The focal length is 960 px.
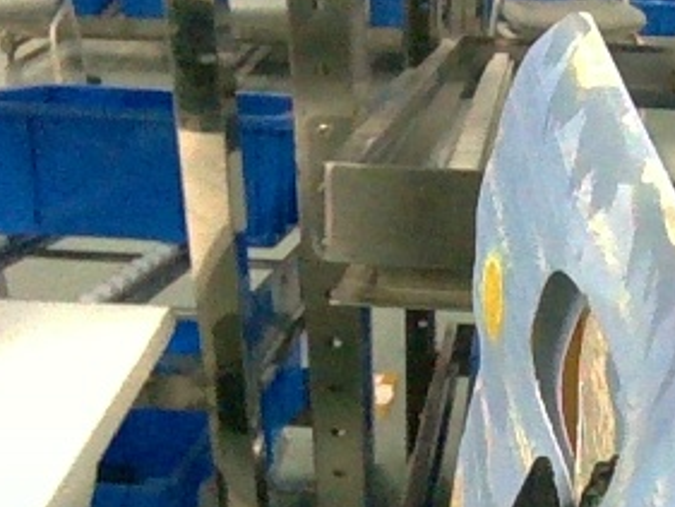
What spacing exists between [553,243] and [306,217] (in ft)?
2.294

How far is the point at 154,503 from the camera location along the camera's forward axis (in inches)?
43.66

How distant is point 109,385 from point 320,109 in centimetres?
26.1

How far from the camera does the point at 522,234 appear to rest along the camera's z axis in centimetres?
12.0

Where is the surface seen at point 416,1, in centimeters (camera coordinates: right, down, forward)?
(10.5, -32.7, 126.0)

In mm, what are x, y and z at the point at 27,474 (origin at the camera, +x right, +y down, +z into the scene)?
(-194, 142, 650)

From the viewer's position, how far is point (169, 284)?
122.0 cm

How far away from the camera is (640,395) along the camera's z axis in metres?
0.080

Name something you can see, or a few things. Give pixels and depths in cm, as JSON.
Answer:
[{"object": "flower gift bag", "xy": [608, 231], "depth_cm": 9.0}]

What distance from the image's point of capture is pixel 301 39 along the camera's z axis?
73.9 cm

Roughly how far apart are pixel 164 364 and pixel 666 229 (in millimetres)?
849

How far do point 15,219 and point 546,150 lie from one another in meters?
1.296

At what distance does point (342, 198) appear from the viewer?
0.661 metres

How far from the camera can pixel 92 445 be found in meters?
0.695

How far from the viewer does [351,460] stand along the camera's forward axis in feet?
3.010
